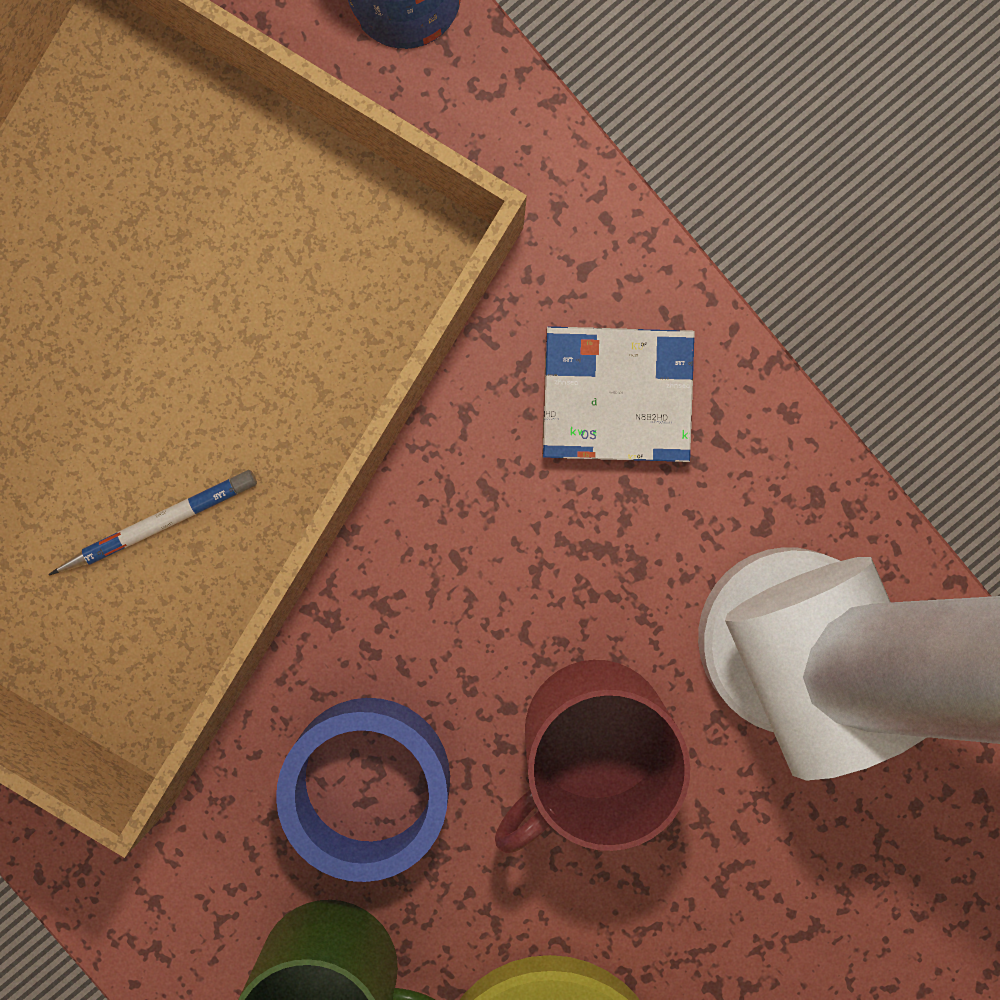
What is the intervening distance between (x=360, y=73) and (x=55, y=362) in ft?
0.811

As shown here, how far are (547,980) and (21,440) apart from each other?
0.440m

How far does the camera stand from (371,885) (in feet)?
2.993

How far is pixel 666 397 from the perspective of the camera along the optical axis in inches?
34.47

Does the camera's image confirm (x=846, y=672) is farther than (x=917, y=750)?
No

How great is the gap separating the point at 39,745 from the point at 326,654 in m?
0.170

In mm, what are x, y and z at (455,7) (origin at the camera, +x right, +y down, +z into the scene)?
(-25, -282, 872)

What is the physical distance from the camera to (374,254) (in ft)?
2.936

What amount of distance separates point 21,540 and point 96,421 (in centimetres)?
8.4

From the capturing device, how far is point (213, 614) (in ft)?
2.963

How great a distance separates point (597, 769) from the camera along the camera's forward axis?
2.970ft

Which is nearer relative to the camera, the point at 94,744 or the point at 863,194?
the point at 94,744

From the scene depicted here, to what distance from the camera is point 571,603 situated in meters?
0.906

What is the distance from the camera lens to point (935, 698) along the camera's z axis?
0.645 metres

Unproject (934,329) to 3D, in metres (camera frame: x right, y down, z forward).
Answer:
(0.443, -0.174, 1.555)

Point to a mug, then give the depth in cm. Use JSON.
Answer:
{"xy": [598, 761], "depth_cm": 90.5}

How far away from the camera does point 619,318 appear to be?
899 millimetres

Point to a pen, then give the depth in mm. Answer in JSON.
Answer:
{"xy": [160, 521], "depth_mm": 891}

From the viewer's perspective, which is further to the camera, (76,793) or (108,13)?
(108,13)
